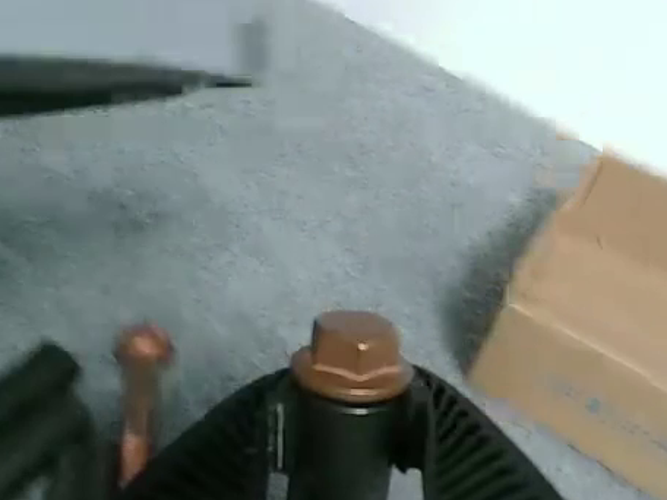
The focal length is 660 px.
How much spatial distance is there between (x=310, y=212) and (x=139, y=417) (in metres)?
0.134

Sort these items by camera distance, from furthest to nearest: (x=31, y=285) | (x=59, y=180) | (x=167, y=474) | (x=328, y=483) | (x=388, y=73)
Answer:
(x=388, y=73), (x=59, y=180), (x=31, y=285), (x=328, y=483), (x=167, y=474)

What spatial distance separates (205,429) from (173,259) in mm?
181

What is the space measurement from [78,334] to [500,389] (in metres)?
0.157

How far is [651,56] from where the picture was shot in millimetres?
398

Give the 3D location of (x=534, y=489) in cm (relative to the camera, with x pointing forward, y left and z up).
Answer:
(9.0, -2.8, -3.3)

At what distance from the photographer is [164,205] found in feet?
0.990

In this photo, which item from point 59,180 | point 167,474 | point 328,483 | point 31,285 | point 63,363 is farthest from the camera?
point 59,180

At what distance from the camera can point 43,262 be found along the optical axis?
0.866ft

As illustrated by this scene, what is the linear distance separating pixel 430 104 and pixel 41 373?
0.297m

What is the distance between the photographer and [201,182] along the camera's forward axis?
319 mm

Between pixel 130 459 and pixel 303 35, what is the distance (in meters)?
0.348

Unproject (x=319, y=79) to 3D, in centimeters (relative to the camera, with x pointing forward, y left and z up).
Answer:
(42.6, 0.9, 10.9)

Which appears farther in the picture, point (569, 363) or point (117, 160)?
point (117, 160)

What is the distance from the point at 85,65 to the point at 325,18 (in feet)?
1.278

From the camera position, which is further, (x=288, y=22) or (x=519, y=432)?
(x=288, y=22)

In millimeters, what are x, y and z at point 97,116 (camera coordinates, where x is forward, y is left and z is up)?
(346, 119, 67)

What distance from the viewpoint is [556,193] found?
37.7cm

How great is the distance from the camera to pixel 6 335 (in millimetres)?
236

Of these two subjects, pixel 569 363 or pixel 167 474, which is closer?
pixel 167 474

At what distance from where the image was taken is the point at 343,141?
374 millimetres

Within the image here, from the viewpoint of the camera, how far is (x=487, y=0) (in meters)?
0.451

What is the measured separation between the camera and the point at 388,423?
0.113 metres
